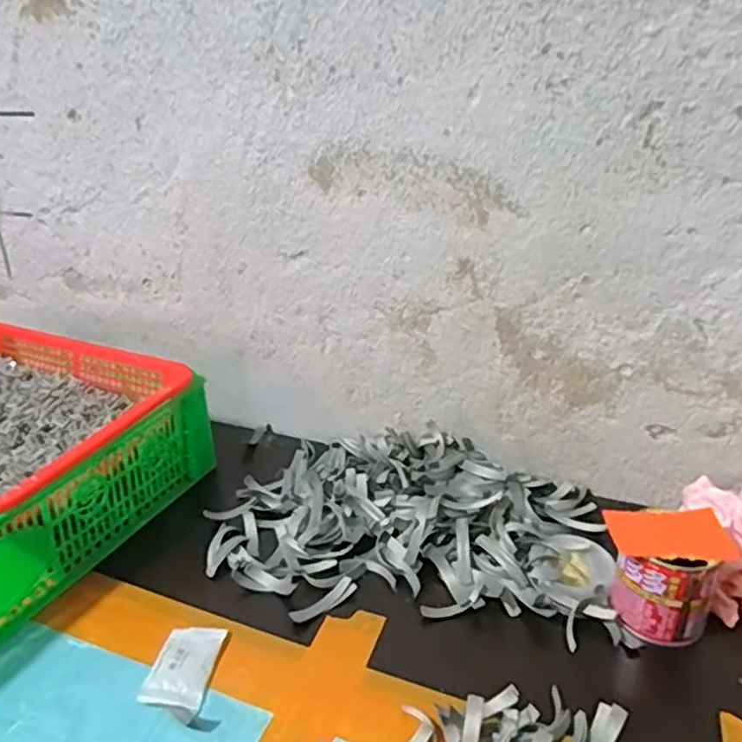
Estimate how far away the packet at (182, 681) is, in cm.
45.0
